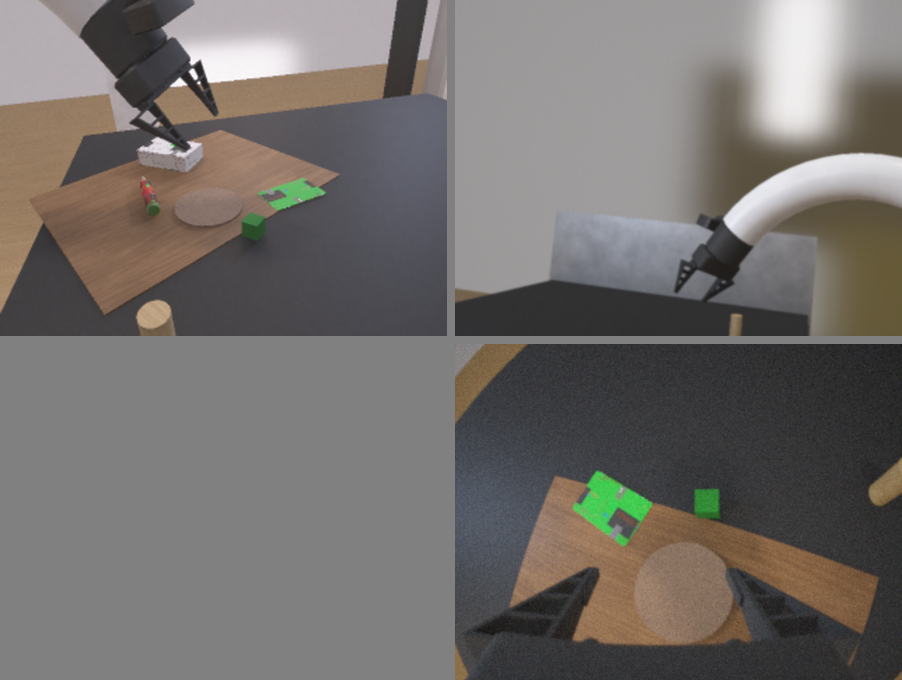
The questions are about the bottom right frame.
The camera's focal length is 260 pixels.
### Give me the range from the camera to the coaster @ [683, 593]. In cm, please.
23.6 cm.

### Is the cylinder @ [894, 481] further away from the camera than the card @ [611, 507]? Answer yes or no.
No.

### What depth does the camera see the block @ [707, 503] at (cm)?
23.7 cm.

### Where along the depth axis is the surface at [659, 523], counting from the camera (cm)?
26.5 cm.

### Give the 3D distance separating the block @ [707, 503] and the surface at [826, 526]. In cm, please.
12.1 cm.

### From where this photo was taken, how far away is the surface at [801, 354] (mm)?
295 mm.

